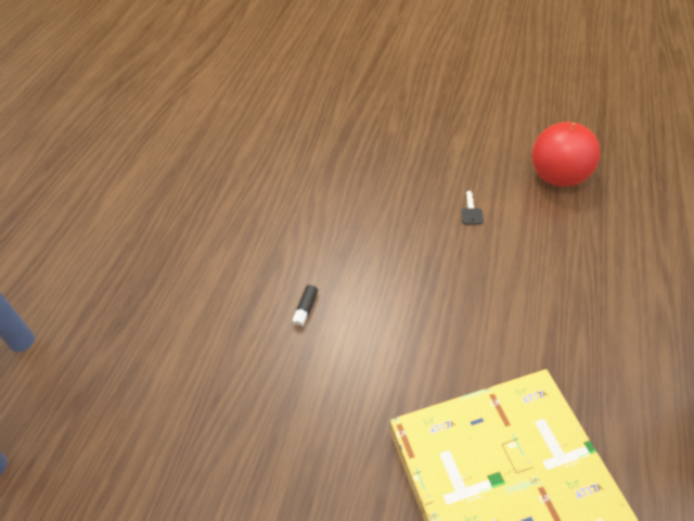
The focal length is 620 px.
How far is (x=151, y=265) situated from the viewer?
75.6 centimetres

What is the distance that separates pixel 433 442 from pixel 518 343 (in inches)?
6.23

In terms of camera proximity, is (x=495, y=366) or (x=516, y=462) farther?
(x=495, y=366)

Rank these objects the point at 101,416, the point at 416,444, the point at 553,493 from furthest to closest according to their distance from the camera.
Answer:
the point at 101,416
the point at 416,444
the point at 553,493

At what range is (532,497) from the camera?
1.718ft

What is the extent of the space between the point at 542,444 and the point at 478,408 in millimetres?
63

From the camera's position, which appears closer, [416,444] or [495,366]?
[416,444]

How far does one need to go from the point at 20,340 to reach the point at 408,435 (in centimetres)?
43.0

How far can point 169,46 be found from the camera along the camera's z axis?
3.555 ft

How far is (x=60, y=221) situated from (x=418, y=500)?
576mm

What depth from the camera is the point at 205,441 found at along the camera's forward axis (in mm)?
604

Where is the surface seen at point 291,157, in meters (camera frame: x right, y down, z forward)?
(-0.078, -0.143, 0.870)

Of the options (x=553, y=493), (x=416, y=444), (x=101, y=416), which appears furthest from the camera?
(x=101, y=416)

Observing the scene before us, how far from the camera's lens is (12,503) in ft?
1.891

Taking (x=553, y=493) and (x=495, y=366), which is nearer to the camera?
(x=553, y=493)

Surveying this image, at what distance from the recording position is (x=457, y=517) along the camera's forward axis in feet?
1.697

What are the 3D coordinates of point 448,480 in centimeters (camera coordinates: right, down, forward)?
(8.7, 18.9, 53.7)

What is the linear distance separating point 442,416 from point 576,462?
12.0 centimetres

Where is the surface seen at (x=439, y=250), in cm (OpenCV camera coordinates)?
(11.1, -1.2, 74.3)

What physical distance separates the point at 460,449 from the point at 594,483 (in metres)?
0.114

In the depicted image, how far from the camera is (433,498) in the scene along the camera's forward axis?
0.528 metres

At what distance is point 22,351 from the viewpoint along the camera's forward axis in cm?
68.6

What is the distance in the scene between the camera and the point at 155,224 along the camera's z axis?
80.2 cm
